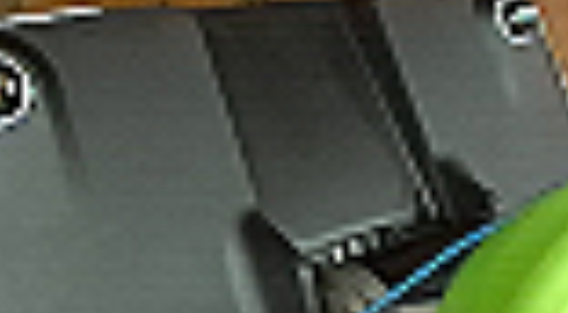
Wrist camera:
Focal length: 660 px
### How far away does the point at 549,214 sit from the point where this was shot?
11.8cm

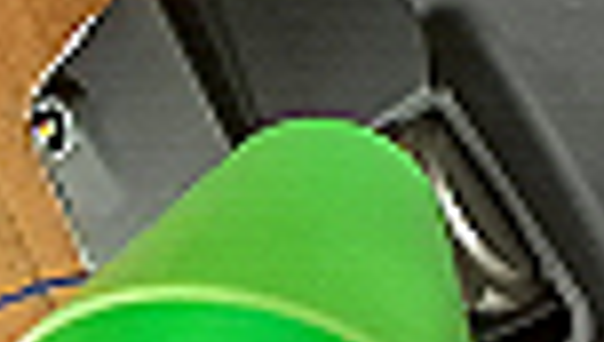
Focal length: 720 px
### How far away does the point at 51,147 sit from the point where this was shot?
69.2cm

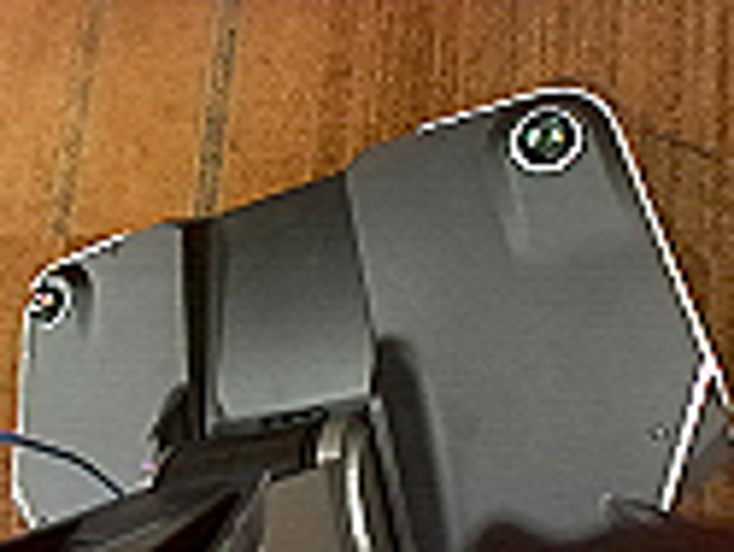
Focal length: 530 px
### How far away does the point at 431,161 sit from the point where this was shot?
46.3cm

